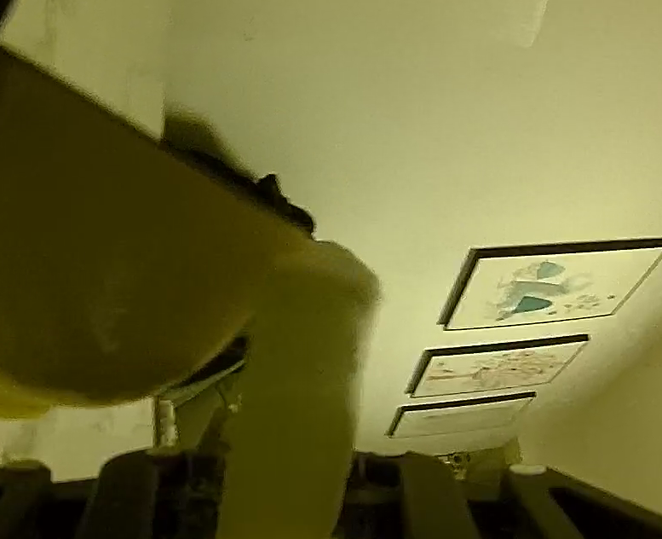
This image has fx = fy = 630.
**Could you figure out which of point (372, 419) and point (567, 461) is farther away? Tell me briefly.**
It's point (567, 461).

**Is the gap between the camera and point (195, 40) smaller than 2.4m?**
Yes.

**how about point (230, 86), is it farther than 0.74m from the camera**
Yes.

**Now determine: point (533, 215) or point (485, 139), which is farther from the camera? Tell me briefly.**
That's point (533, 215).

**Estimate the distance from the camera to point (431, 21). Tell me briefly.**
I'd say 1.03m.

**How far is point (431, 21) away from point (372, 419)? Tell me briefly.**
About 2.14m, straight-line.

